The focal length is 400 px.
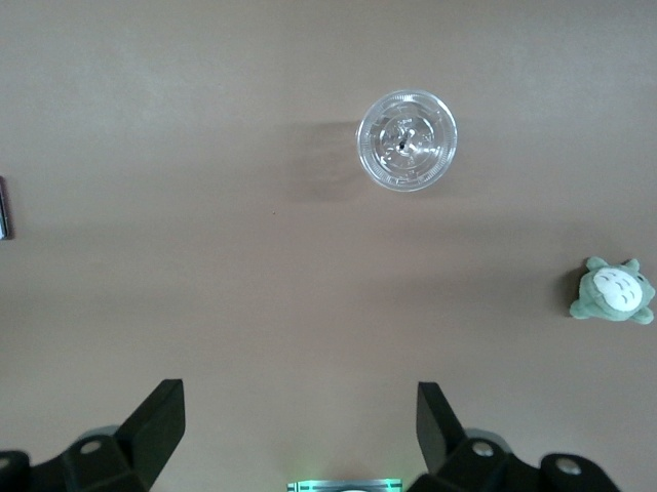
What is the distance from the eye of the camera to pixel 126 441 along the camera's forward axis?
0.11m

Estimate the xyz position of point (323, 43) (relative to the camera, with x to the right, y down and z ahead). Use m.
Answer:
(-0.009, -0.255, 0.492)

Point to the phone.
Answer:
(3, 220)

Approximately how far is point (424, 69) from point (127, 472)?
52.2 cm

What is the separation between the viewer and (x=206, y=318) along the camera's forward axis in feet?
1.93

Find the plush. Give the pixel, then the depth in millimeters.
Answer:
(614, 292), 522 millimeters

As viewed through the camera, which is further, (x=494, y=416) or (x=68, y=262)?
(x=494, y=416)

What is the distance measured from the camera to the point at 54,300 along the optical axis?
57.4cm

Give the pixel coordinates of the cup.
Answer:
(407,140)

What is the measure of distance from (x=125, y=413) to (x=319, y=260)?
0.40 metres

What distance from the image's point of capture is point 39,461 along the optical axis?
0.65 meters

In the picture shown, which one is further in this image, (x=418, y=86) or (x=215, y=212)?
(x=215, y=212)

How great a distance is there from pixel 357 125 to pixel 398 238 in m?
0.17

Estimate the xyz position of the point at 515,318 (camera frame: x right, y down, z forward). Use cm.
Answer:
(28.1, 10.8, 60.2)

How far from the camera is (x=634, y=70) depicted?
51.1 centimetres

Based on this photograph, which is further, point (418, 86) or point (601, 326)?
point (601, 326)

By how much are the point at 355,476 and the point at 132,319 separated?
44.9 centimetres

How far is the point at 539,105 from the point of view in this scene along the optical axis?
519mm

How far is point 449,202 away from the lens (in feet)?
1.81

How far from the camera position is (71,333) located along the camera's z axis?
23.16 inches
